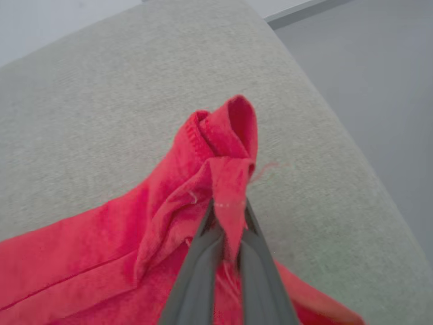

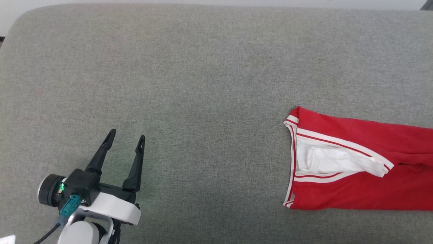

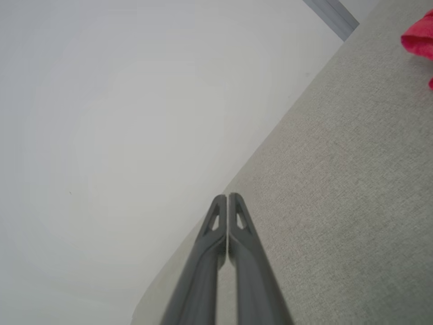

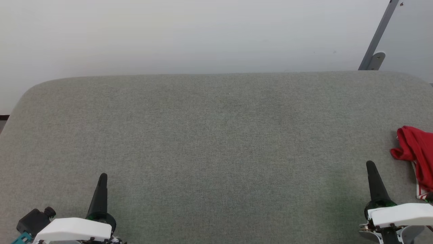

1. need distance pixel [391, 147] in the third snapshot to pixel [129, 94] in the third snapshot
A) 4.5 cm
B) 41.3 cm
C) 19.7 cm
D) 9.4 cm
B
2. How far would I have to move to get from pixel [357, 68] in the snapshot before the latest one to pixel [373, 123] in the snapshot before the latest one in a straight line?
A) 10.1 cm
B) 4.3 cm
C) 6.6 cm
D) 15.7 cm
A
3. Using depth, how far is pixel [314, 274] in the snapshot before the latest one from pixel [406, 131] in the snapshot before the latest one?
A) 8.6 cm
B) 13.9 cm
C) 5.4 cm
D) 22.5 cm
B
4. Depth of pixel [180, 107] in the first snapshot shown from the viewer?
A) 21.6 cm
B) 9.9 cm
A
